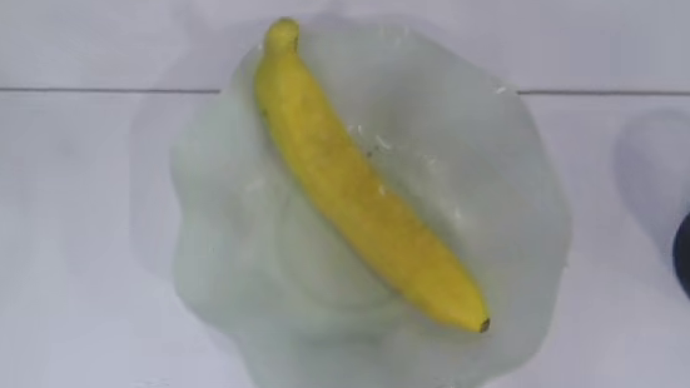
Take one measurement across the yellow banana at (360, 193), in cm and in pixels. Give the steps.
Physical size ≈ 18.2 cm
Endpoints: (263, 52), (452, 326)
Apparent size = √((452 - 263)² + (326 - 52)²) = 333 px
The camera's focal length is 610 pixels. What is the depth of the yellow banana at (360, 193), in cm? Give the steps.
Distance from the camera = focal length · physical size / apparent size = 610 · 18.2 / 333 = 33.3 cm
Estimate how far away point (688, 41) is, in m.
0.402
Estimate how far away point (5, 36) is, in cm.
35.5
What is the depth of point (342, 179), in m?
0.339
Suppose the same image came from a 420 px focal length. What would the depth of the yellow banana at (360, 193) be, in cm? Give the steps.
Distance from the camera = focal length · physical size / apparent size = 420 · 18.2 / 333 = 23.0 cm
